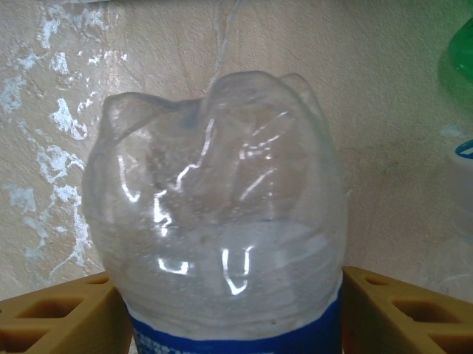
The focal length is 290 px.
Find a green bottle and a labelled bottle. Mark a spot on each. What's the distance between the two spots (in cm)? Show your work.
Green bottle: pixel (460, 48), depth ~ 8.1 cm
Labelled bottle: pixel (248, 278), depth ~ 6.3 cm
Gap across the image ~ 8.4 cm
Depth gap = 8.1 - 6.3 = 1.8 cm
Straight-line distance = sqrt(gap across the image**2 + depth gap**2) = sqrt(8.4**2 + 1.8**2) = 8.6 cm
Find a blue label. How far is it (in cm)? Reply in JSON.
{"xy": [321, 337], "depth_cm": 6.7}
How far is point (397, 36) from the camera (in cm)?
9.4
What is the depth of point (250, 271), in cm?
6.4
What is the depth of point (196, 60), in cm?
9.5
